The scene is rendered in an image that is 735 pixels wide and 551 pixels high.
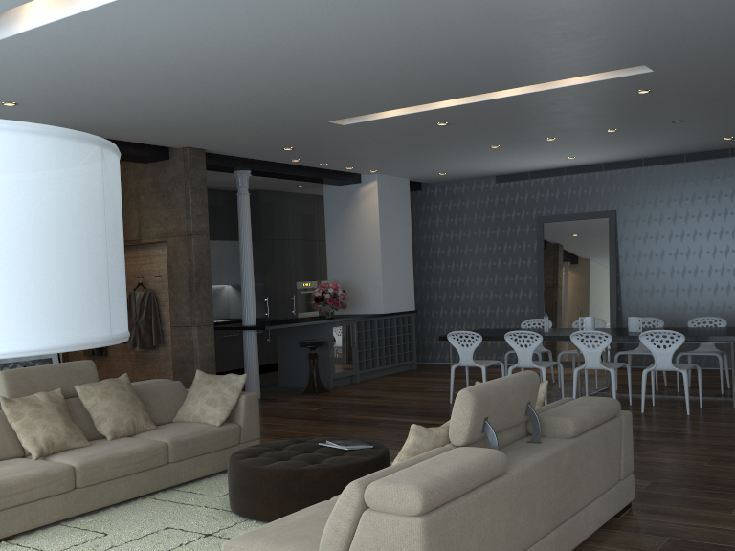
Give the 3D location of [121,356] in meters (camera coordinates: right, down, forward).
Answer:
(-2.97, 0.98, 10.14)

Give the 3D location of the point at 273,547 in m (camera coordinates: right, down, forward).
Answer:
(-0.38, 1.11, 3.42)

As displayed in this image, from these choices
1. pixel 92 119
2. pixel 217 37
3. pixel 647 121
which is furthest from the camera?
pixel 647 121

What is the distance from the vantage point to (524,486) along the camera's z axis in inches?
148

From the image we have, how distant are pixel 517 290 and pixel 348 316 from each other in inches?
112

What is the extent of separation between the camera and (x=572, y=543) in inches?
167

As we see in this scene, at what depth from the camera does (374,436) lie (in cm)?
780

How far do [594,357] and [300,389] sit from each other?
14.0ft

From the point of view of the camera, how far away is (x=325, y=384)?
11462mm

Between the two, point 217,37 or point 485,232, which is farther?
point 485,232

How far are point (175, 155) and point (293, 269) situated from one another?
524cm

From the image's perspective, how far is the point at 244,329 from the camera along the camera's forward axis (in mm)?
10447

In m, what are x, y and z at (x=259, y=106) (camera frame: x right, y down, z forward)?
(-0.94, -1.47, 7.40)

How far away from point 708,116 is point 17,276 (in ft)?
29.2

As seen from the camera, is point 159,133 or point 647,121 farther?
point 647,121

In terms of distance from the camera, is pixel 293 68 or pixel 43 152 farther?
pixel 293 68

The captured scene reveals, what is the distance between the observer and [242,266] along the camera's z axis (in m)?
10.7

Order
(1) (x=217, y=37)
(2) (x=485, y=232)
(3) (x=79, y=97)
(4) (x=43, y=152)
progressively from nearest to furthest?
(4) (x=43, y=152), (1) (x=217, y=37), (3) (x=79, y=97), (2) (x=485, y=232)

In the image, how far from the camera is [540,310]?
1295 cm

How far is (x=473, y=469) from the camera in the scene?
3379 millimetres

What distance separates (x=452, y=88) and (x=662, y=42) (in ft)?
5.70

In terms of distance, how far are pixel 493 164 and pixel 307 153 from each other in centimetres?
311

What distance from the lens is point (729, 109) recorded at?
8.71 m
